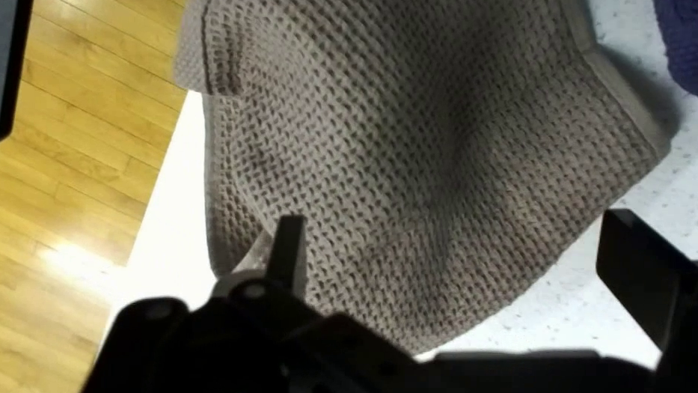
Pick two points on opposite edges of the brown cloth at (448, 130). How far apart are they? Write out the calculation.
True size: about 20.0 cm
Endpoints: (207, 130), (660, 130)
Apparent size = 660 - 207 = 453 px
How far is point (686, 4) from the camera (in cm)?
18.0
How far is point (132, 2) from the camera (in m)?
1.19
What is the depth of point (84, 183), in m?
1.44
